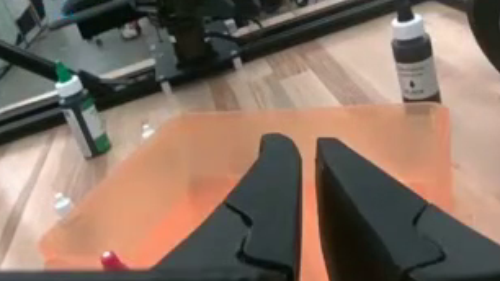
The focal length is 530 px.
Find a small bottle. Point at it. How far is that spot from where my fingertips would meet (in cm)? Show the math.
Where the fingertips would meet: at (306, 155), depth: about 10.9 cm
Small bottle: at (74, 95), depth: about 60.0 cm
Ahead = object depth - fingertip depth = 60.0 - 10.9 = 49.1 cm
Right of the fingertips: about -21.5 cm
Down from the fingertips: about 1.6 cm
Total distance = sqrt(ahead^2 + right^2 + down^2) = sqrt(49.1^2 + (-21.5)^2 + 1.6^2) = 53.6 cm
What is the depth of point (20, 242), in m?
0.496
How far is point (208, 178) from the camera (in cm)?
50.0
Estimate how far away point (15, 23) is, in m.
4.258
